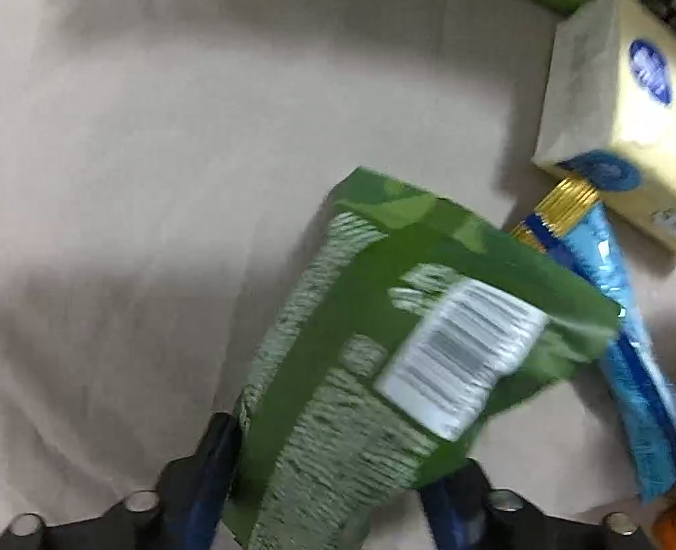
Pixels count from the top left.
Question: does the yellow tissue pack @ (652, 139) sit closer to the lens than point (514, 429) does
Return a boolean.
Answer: true

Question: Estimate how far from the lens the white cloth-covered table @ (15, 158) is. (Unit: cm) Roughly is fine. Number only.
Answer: 9

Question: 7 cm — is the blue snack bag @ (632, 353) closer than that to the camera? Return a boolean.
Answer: false

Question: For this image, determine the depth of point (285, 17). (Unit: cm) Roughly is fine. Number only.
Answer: 10

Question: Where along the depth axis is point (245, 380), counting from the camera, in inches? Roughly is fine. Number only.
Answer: 4

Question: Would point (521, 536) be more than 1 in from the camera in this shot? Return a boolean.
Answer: true

